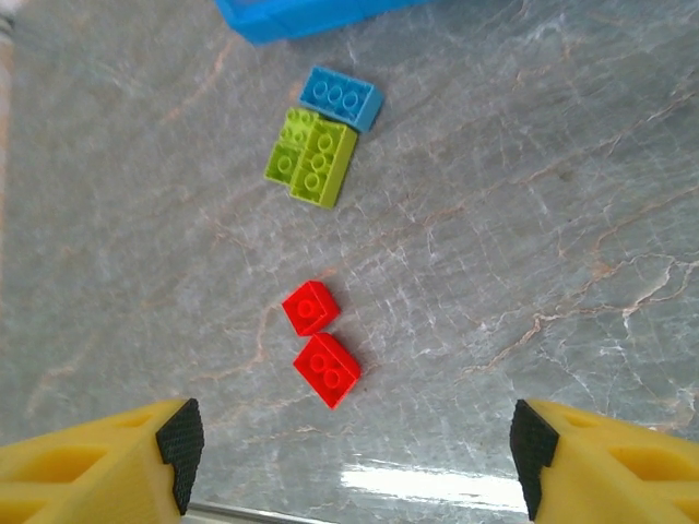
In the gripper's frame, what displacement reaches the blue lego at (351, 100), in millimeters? Left 3 millimeters / up 38 millimeters / forward 283 millimeters.
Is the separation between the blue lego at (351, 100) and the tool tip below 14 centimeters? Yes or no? No.
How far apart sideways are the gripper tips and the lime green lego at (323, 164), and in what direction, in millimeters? Left 24 millimeters.
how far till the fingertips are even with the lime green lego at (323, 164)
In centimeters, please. 26.2 centimeters.
